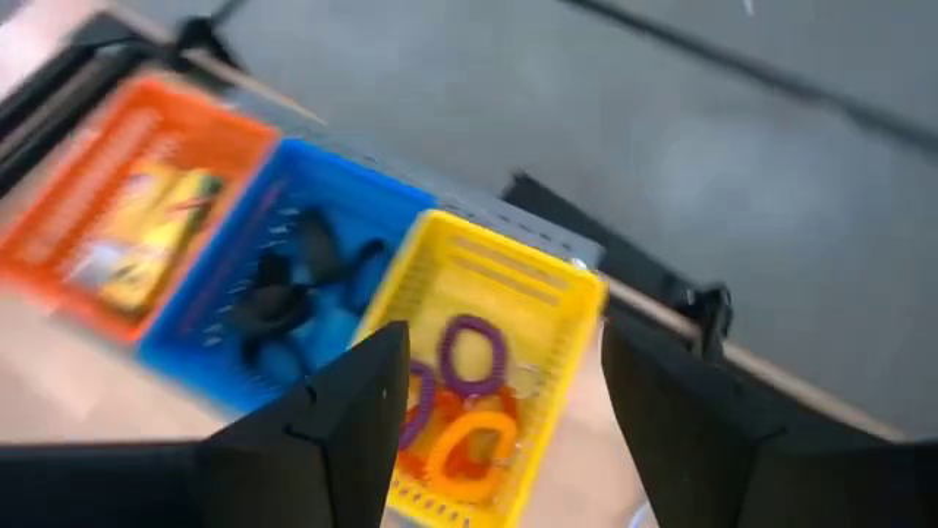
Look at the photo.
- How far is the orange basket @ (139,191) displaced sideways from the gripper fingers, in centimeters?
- 23.5 cm left.
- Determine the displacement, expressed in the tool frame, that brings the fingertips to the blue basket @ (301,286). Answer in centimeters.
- 12.2 cm left, 7.2 cm down, 19.7 cm forward.
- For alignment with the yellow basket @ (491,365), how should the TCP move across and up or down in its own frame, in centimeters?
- 0.5 cm right, 11.3 cm down.
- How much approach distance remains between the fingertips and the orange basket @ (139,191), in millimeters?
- 224 mm.
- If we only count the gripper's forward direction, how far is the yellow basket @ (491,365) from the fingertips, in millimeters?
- 167 mm.
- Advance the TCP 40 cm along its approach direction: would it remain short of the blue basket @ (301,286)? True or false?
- False.
